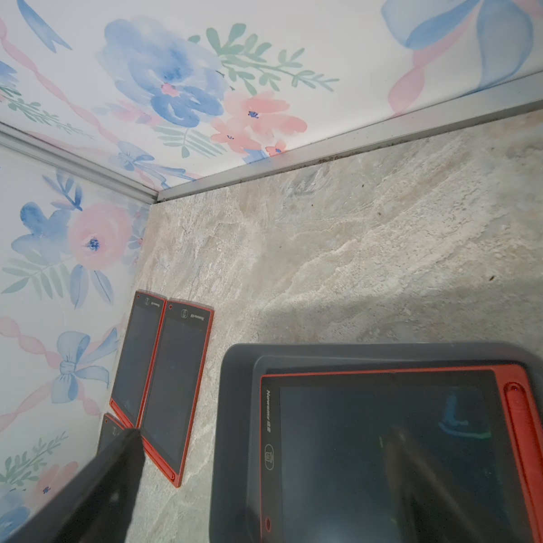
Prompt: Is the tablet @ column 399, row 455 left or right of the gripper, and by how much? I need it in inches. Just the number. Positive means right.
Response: 1.4

